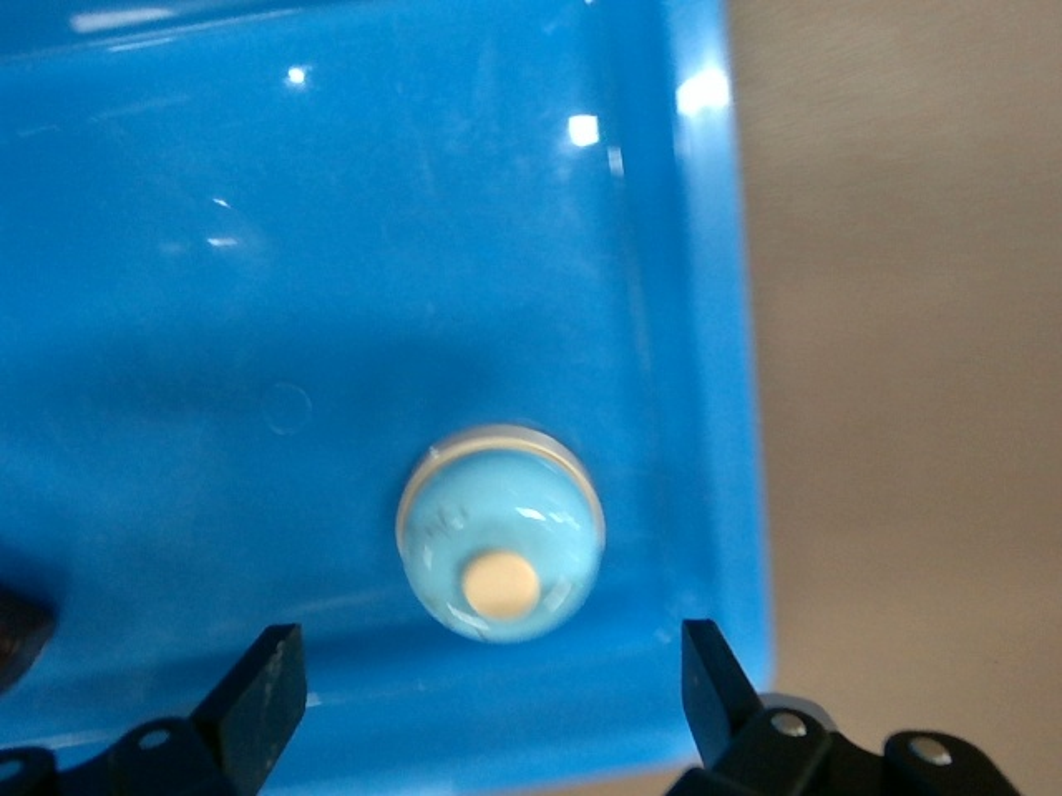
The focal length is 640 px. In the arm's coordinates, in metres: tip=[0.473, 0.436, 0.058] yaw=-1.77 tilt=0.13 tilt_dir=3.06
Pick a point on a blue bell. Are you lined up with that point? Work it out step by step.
Blue bell: at (500, 531)
Going straight down, the gripper lands at: (494, 601)
Error right in the image ≈ 0.001 m
Error up in the image ≈ 0.019 m
Image right, in the arm's axes = (cos(yaw), sin(yaw)) = (cos(-1.77), sin(-1.77)) = (-0.198, -0.980)
Image up, in the arm's axes = (-sin(yaw), cos(yaw)) = (0.980, -0.198)
Move = error right × image right + error up × image up = 0.001 × (-0.198, -0.980) + 0.019 × (0.980, -0.198) = (0.018, -0.005) m
Target = tip + move = (0.473, 0.436) + (0.018, -0.005) = (0.491, 0.431) m
Length of the move = √(0.018² + (-0.005)²) = 0.019 m
Lined up (within 0.02 m)? 0.019 < 0.02, so yes
